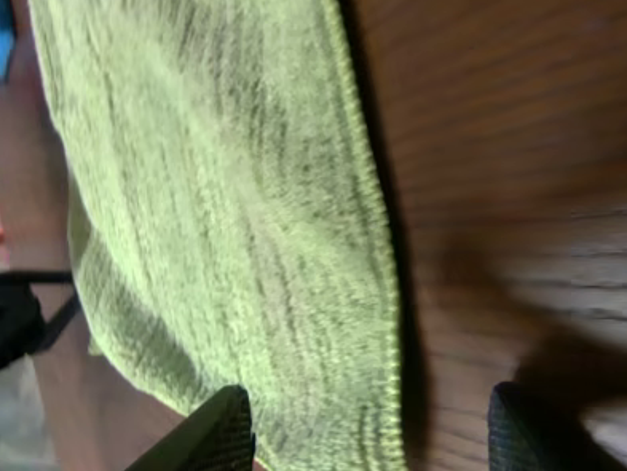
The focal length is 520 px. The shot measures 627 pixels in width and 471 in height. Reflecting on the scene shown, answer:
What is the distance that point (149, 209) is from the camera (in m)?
0.230

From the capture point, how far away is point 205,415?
79mm

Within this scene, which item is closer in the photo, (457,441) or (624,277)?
(624,277)

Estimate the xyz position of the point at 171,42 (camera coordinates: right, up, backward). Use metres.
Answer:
(-0.045, 0.062, -0.169)

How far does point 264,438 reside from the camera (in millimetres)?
160

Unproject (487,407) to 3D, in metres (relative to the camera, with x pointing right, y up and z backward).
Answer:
(0.033, -0.033, -0.097)

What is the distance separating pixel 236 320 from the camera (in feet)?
0.580

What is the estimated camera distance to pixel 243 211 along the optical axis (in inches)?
6.17

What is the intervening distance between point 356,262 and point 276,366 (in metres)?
0.058

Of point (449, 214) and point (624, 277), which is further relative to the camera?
point (449, 214)

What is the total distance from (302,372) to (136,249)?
13.9 centimetres

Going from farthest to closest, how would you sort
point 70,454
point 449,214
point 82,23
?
1. point 70,454
2. point 82,23
3. point 449,214

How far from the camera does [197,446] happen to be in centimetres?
7.0

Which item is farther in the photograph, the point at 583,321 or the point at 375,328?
the point at 375,328

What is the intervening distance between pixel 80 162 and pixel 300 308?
0.223 meters

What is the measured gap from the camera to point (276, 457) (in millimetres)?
147

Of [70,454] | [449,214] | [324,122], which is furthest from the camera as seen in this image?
[70,454]

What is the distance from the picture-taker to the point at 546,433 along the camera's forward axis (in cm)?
6.9

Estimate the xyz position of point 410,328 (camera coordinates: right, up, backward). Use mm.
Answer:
(21, -20, -111)

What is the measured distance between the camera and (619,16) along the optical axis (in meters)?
0.064

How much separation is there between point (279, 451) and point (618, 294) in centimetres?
10.6

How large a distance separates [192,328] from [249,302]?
5.8 centimetres
